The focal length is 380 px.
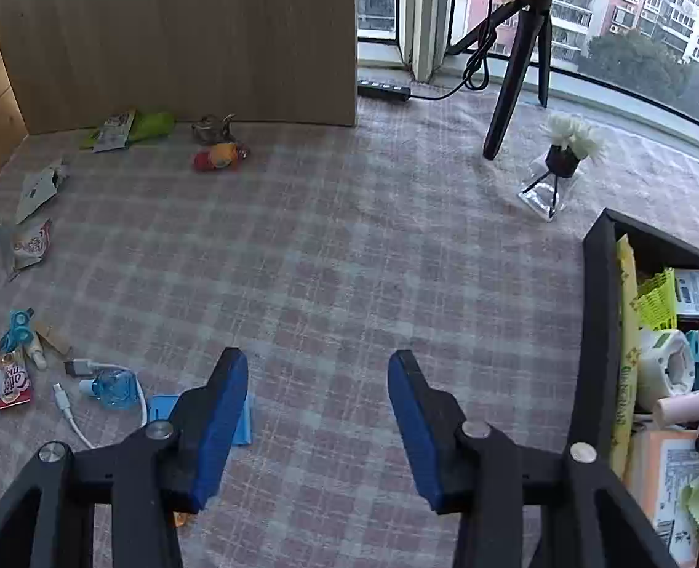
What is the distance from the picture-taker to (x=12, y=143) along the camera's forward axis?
16.00 inches

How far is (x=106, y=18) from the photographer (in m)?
0.288

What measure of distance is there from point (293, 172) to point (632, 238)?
32.2 cm

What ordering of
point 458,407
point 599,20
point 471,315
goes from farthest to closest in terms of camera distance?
point 599,20
point 471,315
point 458,407

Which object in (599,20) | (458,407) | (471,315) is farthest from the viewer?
(599,20)

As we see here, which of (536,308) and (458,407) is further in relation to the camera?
(536,308)

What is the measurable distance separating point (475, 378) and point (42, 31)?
63.4 centimetres

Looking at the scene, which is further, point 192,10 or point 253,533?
point 192,10

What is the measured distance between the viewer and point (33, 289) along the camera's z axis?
0.289 metres

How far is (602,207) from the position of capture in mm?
323

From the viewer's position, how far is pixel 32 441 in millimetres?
218

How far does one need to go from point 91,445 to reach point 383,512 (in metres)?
0.219

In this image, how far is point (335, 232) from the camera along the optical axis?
313 mm

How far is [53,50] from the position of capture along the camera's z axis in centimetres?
31.4

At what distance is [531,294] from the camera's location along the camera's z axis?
282 mm

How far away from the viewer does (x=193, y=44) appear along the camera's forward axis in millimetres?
319

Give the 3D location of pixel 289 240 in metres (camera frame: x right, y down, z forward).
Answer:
(-0.050, -0.036, 0.310)

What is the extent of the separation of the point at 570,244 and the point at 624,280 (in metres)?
0.076

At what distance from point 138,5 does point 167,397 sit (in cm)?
39.8

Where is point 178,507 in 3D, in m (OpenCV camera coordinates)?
(-0.034, 0.047, 0.062)

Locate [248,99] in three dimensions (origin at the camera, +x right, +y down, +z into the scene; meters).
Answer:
(-0.108, -0.201, 0.367)

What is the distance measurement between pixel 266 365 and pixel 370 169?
0.667 ft

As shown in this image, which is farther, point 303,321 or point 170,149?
point 170,149
